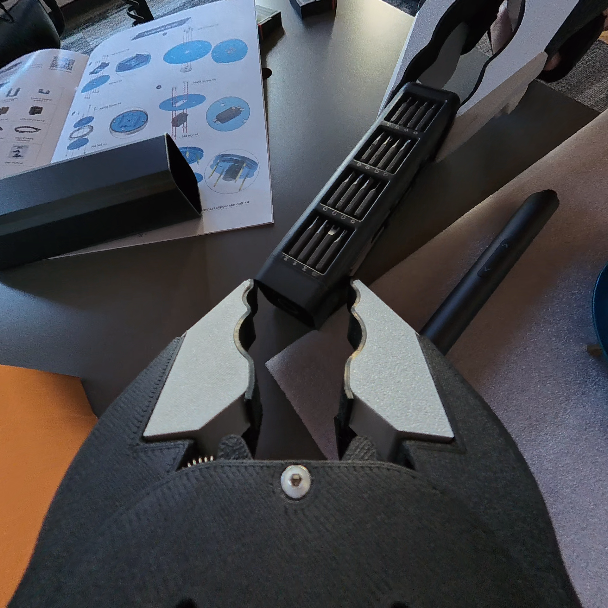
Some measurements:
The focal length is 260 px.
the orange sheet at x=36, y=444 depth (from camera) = 4 inches
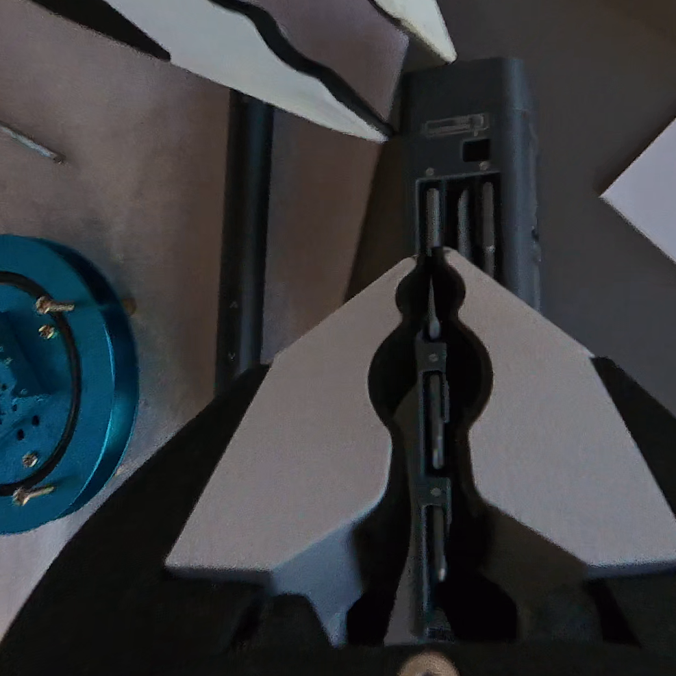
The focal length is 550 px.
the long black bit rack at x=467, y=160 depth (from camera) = 6 inches
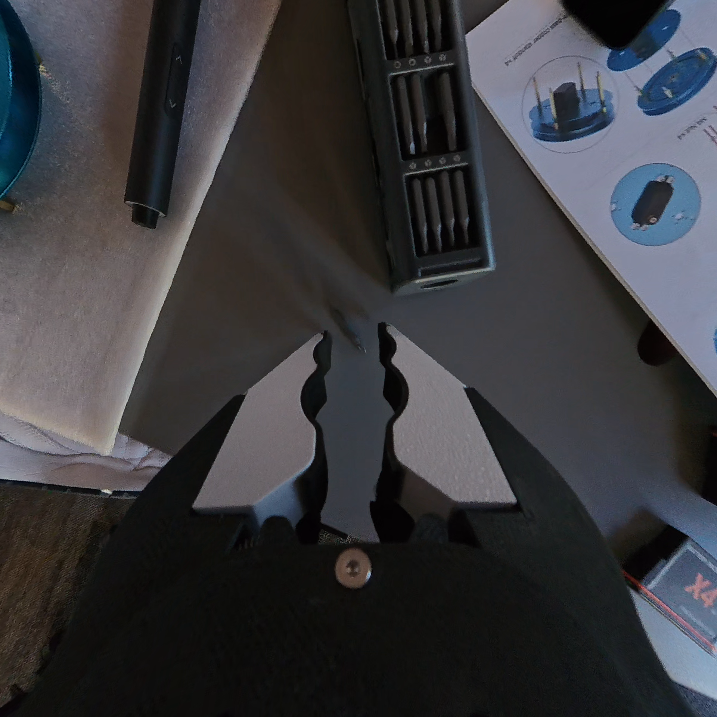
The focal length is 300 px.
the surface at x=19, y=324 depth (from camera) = 6 inches
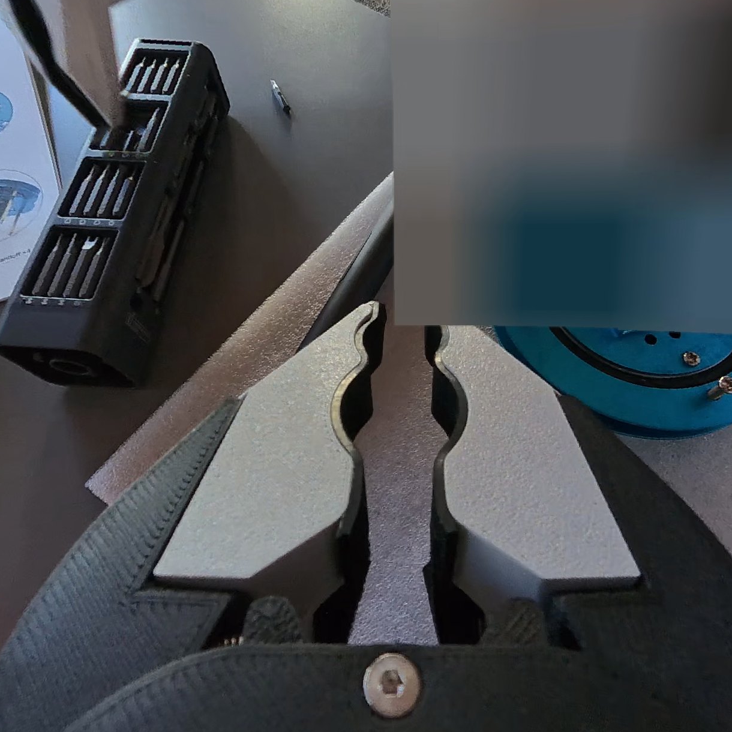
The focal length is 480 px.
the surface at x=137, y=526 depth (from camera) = 3 inches
